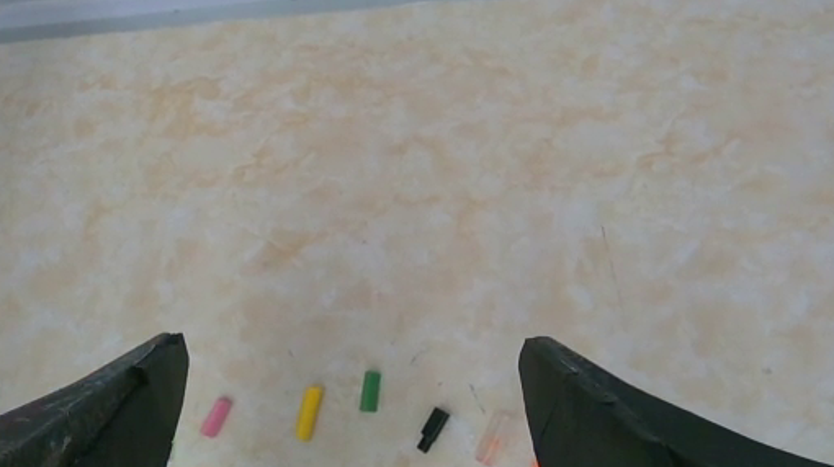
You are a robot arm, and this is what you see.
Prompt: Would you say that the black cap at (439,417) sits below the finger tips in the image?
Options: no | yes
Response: yes

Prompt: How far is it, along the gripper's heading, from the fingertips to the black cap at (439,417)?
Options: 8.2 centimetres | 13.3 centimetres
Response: 13.3 centimetres

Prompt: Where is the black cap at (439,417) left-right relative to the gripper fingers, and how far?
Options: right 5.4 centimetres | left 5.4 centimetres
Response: right 5.4 centimetres

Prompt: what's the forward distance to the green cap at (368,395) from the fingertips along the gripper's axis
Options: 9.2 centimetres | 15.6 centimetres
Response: 15.6 centimetres

